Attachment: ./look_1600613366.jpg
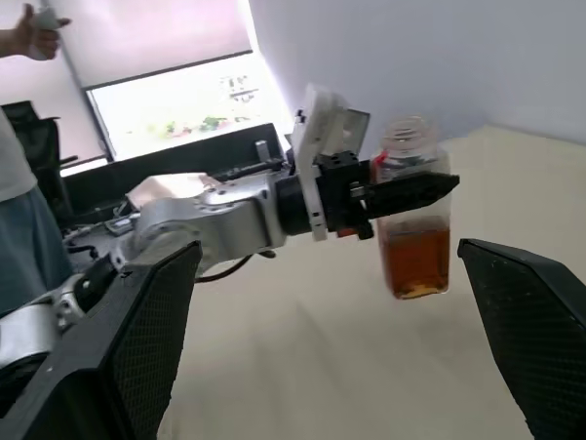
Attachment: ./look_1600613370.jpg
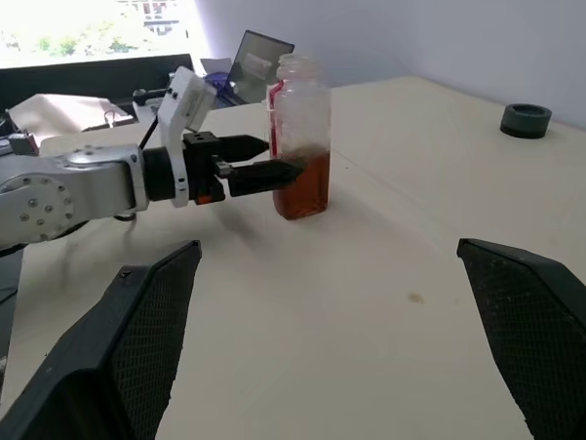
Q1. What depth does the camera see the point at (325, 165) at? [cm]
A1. 37.9 cm, roughly.

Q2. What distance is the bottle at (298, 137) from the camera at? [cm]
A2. Around 34.6 cm.

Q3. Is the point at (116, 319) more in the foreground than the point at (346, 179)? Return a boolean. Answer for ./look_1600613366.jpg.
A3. True

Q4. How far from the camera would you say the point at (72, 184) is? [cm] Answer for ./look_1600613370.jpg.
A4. I'd estimate 28.9 cm.

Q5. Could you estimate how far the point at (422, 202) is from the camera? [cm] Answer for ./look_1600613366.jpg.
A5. 27.3 cm from the camera.

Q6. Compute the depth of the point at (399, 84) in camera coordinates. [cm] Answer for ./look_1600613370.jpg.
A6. Approximately 81.2 cm.

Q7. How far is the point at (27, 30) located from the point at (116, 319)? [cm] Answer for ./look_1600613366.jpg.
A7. Approximately 109.5 cm.

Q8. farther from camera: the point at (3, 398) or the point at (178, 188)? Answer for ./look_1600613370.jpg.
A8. The point at (178, 188) is further.

